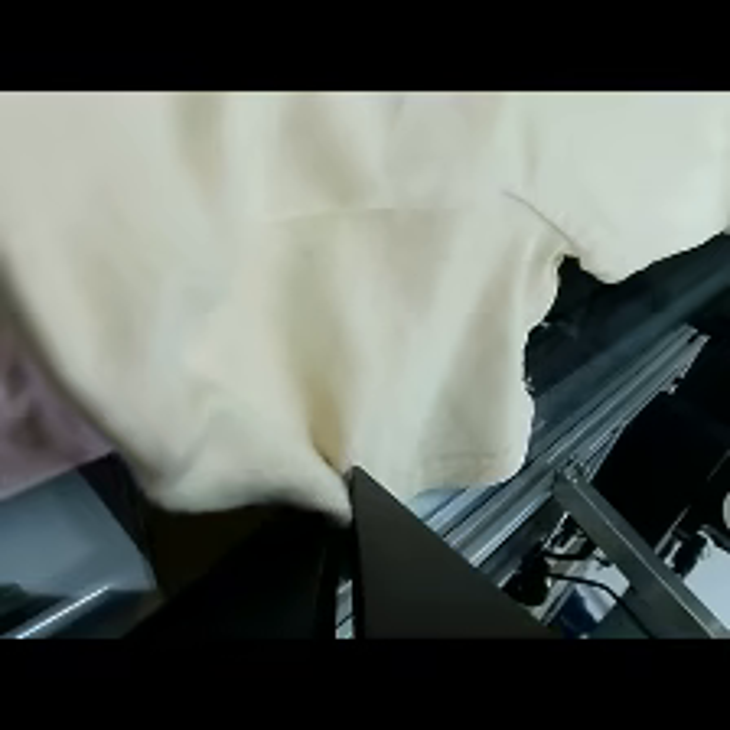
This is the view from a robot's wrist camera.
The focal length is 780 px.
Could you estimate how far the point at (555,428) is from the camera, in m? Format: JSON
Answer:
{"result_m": 0.503}
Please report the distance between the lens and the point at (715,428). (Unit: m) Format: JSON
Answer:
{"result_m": 0.623}
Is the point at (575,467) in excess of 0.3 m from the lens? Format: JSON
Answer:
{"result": true}
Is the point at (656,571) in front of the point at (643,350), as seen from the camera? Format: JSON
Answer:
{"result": true}
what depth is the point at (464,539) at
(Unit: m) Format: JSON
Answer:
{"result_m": 0.443}
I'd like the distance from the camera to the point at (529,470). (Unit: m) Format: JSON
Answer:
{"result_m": 0.495}
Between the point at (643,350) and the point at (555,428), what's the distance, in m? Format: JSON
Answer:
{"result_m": 0.127}
